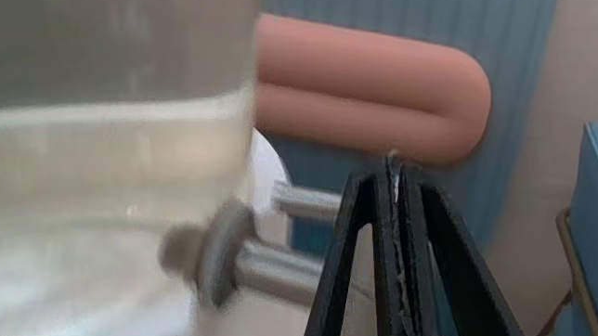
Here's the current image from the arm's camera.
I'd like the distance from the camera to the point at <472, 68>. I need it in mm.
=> 1067 millimeters
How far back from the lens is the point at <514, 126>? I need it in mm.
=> 1112 millimeters
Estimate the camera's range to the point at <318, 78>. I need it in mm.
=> 1130 millimeters
